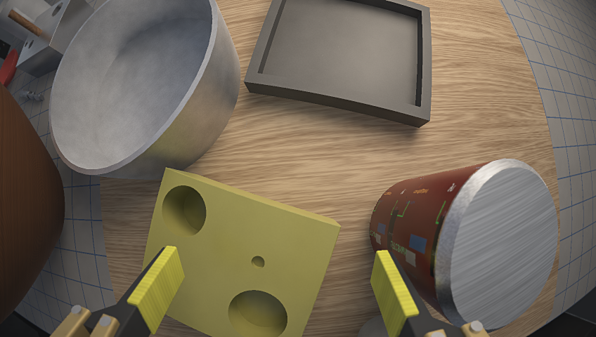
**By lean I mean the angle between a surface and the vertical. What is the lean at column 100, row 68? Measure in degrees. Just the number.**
3

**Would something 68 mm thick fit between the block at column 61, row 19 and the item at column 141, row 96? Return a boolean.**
True

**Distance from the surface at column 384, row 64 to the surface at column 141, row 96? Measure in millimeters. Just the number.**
212

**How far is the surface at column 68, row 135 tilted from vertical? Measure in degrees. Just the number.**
1

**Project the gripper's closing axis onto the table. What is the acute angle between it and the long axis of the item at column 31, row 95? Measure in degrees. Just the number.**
15

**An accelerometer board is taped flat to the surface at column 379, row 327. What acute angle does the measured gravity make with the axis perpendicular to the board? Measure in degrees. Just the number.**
81

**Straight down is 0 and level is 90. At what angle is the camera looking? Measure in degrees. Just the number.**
7

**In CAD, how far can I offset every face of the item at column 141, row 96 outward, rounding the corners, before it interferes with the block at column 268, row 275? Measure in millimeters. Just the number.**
8

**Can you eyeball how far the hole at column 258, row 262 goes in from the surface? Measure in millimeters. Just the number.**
4

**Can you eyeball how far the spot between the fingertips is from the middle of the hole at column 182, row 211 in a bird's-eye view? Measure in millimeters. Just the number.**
63

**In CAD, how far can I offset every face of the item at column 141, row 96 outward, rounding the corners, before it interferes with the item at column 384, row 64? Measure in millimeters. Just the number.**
8

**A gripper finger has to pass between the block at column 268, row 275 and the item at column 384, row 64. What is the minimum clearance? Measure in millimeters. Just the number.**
76

